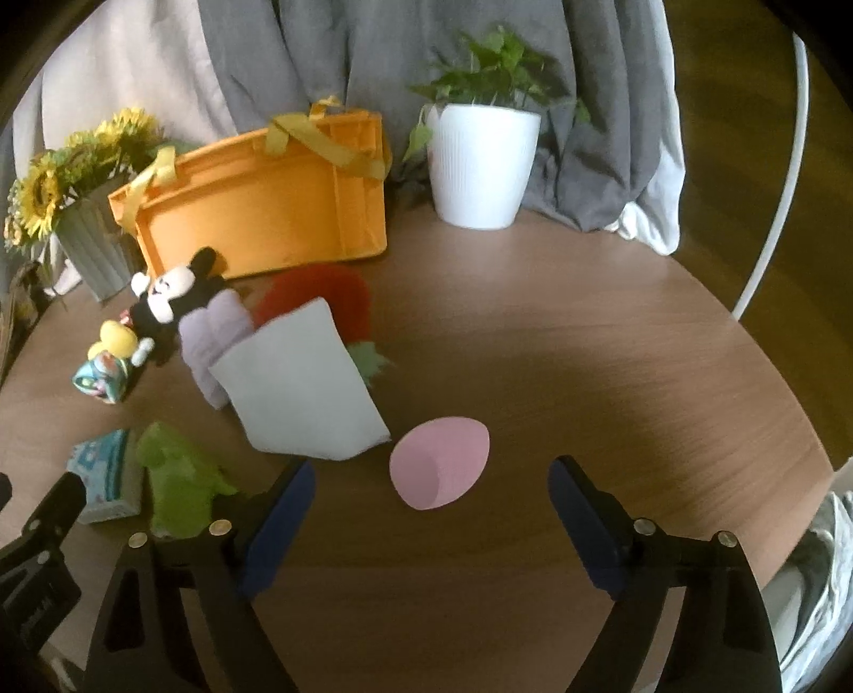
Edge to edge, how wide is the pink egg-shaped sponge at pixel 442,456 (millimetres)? ~48 millimetres
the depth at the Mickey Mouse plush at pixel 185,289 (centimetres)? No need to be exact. ~21 centimetres
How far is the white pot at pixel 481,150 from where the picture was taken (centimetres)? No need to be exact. ~29 centimetres
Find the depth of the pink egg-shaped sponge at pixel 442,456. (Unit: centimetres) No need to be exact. ~14 centimetres
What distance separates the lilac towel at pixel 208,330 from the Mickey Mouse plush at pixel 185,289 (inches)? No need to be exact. ~3 inches
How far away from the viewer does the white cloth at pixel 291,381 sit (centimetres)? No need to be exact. ~15 centimetres
